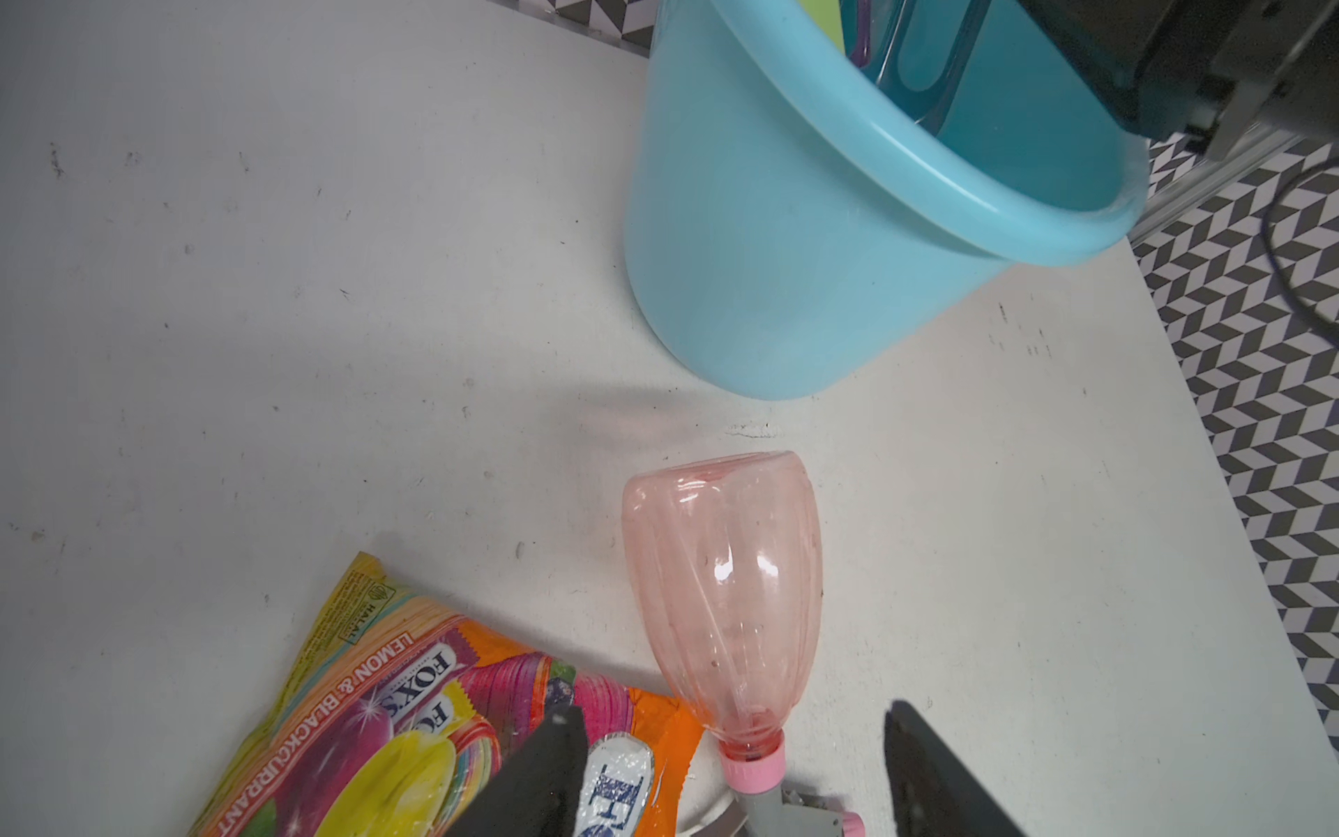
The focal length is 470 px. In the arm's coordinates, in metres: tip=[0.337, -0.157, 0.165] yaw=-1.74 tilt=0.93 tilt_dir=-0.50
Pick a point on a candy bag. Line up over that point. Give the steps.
Candy bag: at (411, 702)
Going straight down, the gripper lands at: (584, 677)
Offset right in the image ≈ -0.065 m
Offset up in the image ≈ -0.006 m
Image right, in the arm's axes = (cos(yaw), sin(yaw)) = (cos(-1.74), sin(-1.74)) = (-0.168, -0.986)
Image up, in the arm's axes = (-sin(yaw), cos(yaw)) = (0.986, -0.168)
Move = offset right × image right + offset up × image up = -0.065 × (-0.168, -0.986) + (-0.006) × (0.986, -0.168) = (0.005, 0.065) m
Target = tip + move = (0.337, -0.157) + (0.005, 0.065) = (0.342, -0.092) m
Length of the move = √(0.005² + 0.065²) = 0.065 m
Lined up already (within 0.02 m)? 0.065 ≥ 0.02, so no
